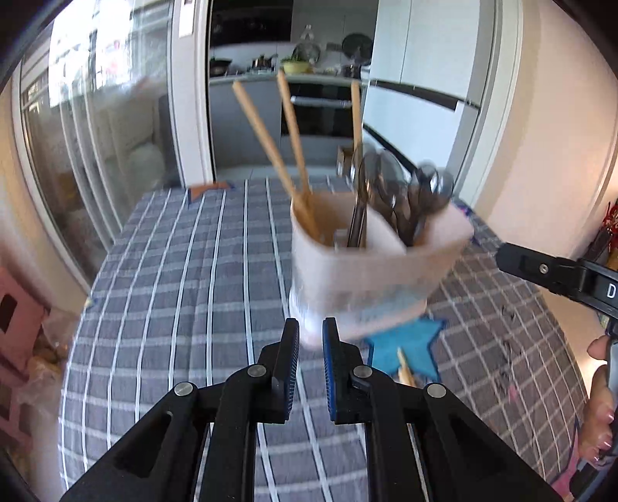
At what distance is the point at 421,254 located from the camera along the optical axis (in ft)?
0.519

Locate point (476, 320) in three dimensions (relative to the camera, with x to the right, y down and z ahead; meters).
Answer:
(0.224, 0.076, 0.261)

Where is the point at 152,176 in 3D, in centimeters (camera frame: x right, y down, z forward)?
(-46.0, -25.5, 54.5)

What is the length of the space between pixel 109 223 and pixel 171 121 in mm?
363

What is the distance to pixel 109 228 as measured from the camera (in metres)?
0.500

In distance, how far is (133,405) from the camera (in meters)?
0.157

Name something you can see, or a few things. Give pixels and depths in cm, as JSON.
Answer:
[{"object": "beige utensil holder", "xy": [371, 270], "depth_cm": 15.8}]

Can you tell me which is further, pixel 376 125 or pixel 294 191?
pixel 376 125

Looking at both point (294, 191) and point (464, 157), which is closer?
point (294, 191)

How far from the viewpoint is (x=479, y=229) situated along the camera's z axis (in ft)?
1.382

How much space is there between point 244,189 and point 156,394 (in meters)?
0.392

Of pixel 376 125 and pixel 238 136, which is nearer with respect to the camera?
pixel 376 125

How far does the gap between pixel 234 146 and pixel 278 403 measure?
6.538 ft

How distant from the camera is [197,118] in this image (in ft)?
1.169

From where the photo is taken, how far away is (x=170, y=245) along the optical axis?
324 mm

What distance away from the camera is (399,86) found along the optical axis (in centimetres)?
73.3

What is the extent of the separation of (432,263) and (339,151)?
1709mm

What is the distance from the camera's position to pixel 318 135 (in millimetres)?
1711
